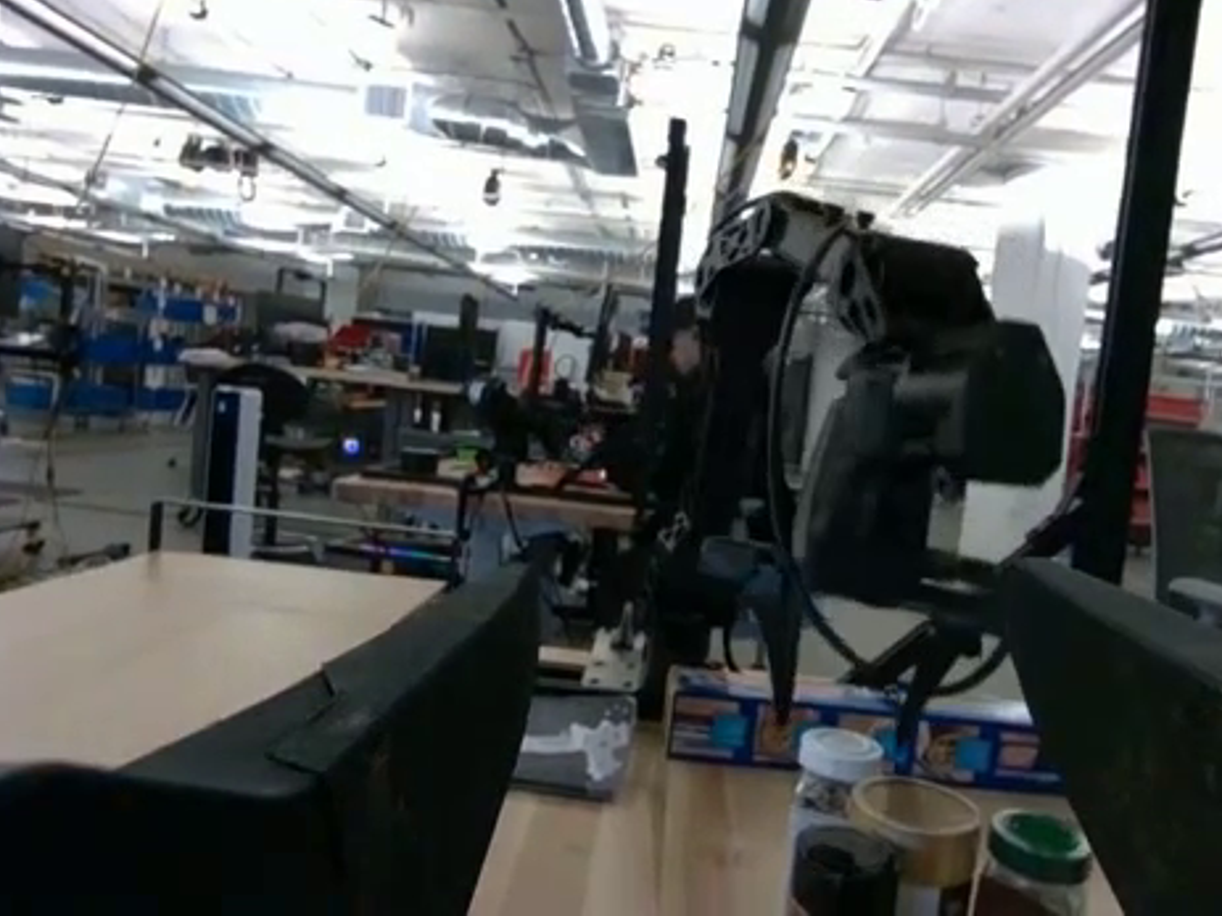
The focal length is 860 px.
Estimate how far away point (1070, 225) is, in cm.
447.2
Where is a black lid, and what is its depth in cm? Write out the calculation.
Pixel: (840, 859)
Edges: (793, 871), (898, 871)
Size in the image = 898 - 793 = 105 px
True size ≈ 4.3 cm
Distance = focal length * true size / size in the image = 860 * 4.3 / 105 = 35.2 cm
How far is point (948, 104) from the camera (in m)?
4.33
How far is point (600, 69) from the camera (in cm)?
415.2
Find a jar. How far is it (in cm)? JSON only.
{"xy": [1035, 875], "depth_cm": 37.0}
